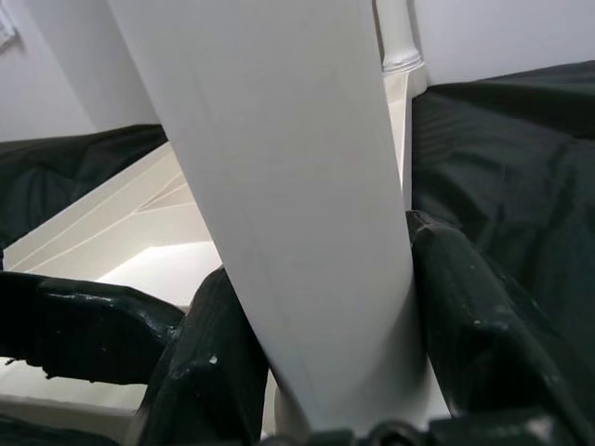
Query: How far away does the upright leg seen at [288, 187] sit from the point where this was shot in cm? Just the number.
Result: 5.7
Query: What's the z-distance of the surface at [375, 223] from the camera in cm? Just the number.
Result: 6.2
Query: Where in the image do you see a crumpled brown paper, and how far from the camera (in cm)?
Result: not in frame
